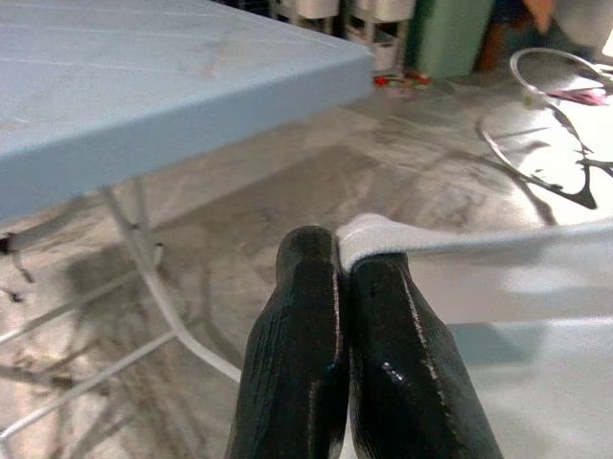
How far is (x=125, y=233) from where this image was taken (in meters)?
0.728

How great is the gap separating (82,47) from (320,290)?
0.437 metres

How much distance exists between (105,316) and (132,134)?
89.2 cm

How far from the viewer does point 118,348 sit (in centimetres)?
92.8

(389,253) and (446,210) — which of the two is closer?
(389,253)

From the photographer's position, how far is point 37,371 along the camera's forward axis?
877 millimetres

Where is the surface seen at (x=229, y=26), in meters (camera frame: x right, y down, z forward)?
(-0.095, -0.239, 0.462)

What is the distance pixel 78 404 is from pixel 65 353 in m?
0.141

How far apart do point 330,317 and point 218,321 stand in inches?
38.25

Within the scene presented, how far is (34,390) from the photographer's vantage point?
84.5 centimetres

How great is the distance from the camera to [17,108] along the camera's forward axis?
0.271 meters

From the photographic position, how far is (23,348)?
92.0 centimetres

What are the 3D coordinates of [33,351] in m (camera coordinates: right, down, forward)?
(-0.652, 0.295, 0.915)

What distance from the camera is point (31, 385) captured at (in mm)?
852

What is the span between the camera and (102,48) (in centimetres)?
38.6

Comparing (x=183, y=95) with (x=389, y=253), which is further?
(x=183, y=95)

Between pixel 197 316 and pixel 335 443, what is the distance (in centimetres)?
99.6

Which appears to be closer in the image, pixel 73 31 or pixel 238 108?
pixel 238 108

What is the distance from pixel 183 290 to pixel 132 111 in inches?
33.84

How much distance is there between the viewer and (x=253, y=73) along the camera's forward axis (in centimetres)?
33.0

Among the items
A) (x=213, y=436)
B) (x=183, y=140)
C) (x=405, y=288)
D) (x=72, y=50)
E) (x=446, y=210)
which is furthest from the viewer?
(x=446, y=210)

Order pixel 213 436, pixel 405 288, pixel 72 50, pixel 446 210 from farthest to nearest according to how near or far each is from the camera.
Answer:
pixel 446 210
pixel 213 436
pixel 72 50
pixel 405 288

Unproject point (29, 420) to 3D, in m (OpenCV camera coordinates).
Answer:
(-0.491, 0.340, 0.682)
